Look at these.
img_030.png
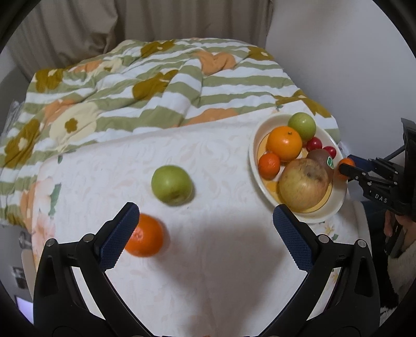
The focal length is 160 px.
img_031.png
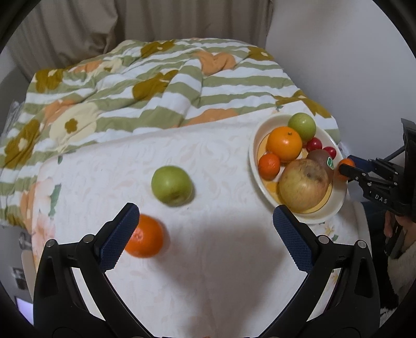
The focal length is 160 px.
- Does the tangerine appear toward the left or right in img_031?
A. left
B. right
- A
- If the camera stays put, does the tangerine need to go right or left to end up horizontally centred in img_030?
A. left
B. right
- B
